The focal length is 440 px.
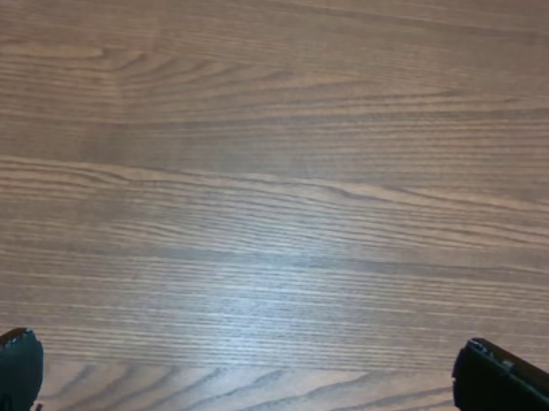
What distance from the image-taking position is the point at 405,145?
43.7 centimetres

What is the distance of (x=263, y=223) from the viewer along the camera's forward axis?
377 millimetres

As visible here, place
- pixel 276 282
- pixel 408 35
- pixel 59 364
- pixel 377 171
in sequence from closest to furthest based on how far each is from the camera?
pixel 59 364 → pixel 276 282 → pixel 377 171 → pixel 408 35

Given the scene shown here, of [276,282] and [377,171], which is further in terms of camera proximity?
[377,171]

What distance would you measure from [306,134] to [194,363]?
0.741 feet

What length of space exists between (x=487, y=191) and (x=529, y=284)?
9.3 centimetres

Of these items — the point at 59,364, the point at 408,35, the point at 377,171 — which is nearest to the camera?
the point at 59,364

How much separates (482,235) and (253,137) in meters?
0.233

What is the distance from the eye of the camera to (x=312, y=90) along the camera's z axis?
43.8 centimetres

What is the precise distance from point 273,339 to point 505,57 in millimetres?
416

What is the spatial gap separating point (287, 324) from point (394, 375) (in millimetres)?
95

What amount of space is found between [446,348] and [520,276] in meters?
0.106

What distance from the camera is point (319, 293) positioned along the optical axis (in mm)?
366

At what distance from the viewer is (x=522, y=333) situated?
390 mm

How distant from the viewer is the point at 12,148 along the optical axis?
0.355 m

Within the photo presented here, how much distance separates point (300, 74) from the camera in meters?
0.443

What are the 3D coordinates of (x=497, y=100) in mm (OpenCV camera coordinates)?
(241, -115, 483)

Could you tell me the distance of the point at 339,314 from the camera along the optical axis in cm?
36.3

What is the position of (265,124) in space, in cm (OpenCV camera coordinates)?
(-0.9, -7.7, 41.3)

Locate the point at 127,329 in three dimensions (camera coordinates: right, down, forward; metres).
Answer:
(-0.111, 0.094, 0.324)

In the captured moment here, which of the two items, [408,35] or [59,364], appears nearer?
[59,364]

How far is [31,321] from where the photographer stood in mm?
312

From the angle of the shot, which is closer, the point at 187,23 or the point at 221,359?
the point at 221,359
